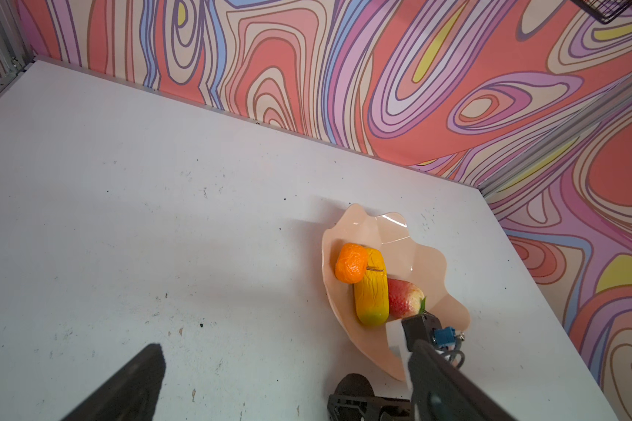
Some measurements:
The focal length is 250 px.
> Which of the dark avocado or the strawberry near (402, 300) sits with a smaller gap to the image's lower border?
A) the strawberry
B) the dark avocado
B
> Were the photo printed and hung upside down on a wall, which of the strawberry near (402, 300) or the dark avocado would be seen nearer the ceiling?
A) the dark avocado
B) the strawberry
A
